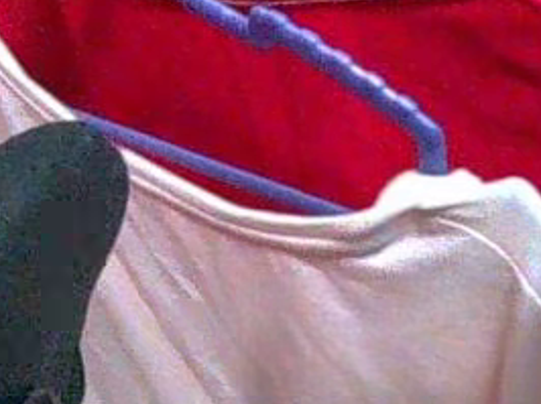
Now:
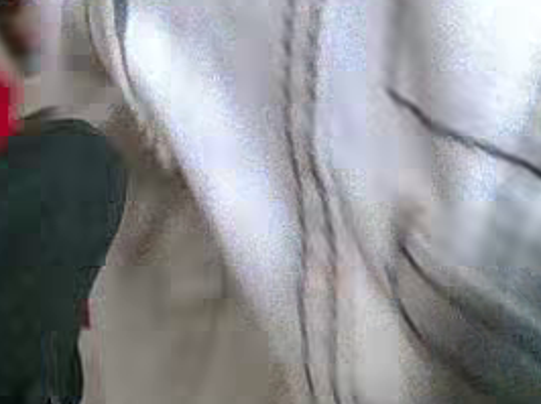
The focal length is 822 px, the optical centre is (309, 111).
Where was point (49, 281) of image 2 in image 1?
on the gripper
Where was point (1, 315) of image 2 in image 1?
on the gripper
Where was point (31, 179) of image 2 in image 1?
on the gripper
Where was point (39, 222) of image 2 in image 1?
on the gripper
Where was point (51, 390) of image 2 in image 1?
on the gripper
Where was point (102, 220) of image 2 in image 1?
on the gripper
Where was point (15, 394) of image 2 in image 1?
on the gripper
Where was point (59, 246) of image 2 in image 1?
on the gripper
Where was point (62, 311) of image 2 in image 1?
on the gripper
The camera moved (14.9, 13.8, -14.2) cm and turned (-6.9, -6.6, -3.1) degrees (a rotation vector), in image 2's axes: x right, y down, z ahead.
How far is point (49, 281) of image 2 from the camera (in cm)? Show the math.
Match in image 1: it moves with the camera, so can't triangulate
Depth by eye ≈ 7.8 cm
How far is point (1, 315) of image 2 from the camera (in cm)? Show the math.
Match in image 1: it moves with the camera, so can't triangulate
Depth by eye ≈ 6.9 cm
